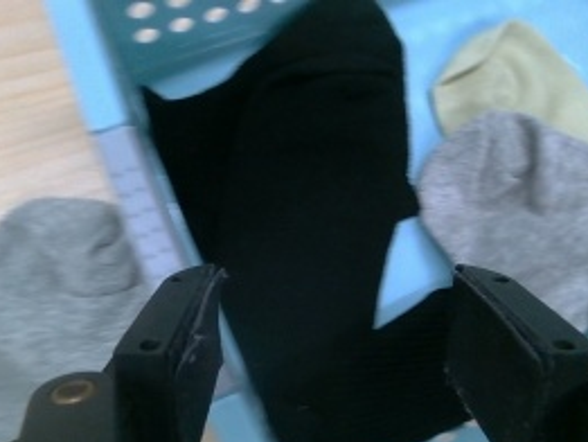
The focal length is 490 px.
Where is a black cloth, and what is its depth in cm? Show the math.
Pixel: (282, 145)
Endpoints: (260, 50), (416, 441)
Size in the image = √((416 - 260)² + (441 - 50)²) = 421 px
Real size ≈ 17.6 cm
Depth = focal length · real size / size in the image = 490 · 17.6 / 421 = 20.5 cm
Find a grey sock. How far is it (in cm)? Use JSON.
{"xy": [546, 210], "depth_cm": 20.7}
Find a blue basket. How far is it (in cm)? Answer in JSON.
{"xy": [170, 46], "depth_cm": 20.6}
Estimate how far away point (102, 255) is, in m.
0.20
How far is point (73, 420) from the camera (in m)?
0.06
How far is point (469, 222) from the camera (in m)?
0.22
